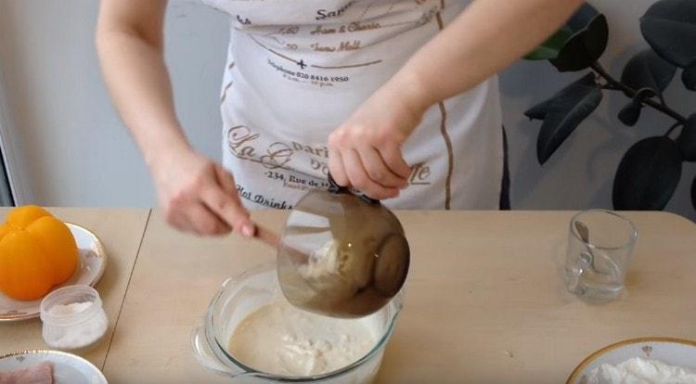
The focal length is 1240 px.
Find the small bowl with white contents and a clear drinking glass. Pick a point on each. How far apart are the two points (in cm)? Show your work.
Small bowl with white contents: pixel (73, 318), depth ≈ 116.0 cm
Clear drinking glass: pixel (599, 254), depth ≈ 123.7 cm
Offset across the image ≈ 51.2 cm
Depth offset = 123.7 − 116.0 = 7.7 cm
Straight-line distance = √(offset across the image² + depth offset²) = √(51.2² + 7.7²) = 51.8 cm
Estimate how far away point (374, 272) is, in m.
1.039
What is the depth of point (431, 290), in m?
1.231
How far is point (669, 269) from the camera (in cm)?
126.4
